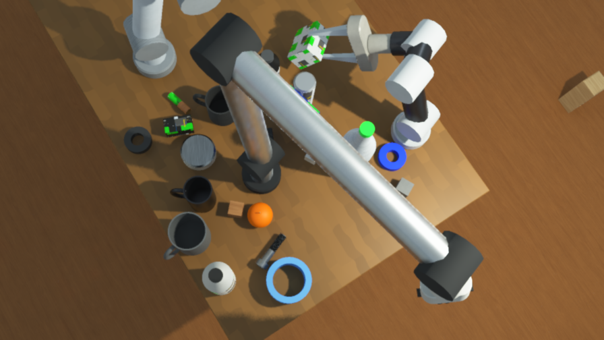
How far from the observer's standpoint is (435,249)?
0.888 m

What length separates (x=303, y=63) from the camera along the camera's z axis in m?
1.488

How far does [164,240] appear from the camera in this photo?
2229 mm

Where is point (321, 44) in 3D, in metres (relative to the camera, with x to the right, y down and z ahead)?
(0.049, -0.308, 1.473)

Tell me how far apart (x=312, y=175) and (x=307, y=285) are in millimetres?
274

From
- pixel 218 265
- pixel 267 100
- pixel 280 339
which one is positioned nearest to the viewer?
pixel 267 100

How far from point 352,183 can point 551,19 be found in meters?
2.046

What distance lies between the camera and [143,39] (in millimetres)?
1367

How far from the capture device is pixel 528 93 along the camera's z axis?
2458 millimetres

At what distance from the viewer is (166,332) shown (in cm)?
215.0

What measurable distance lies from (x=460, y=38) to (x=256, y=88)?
72.48 inches

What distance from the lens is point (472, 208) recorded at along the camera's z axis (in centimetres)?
232.6

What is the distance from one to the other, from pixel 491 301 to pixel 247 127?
4.985 ft

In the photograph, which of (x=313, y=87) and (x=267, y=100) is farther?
(x=313, y=87)

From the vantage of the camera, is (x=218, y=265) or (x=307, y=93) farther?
(x=307, y=93)

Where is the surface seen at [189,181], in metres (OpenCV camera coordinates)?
(-0.256, 0.027, 1.363)

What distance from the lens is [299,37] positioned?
1496 mm

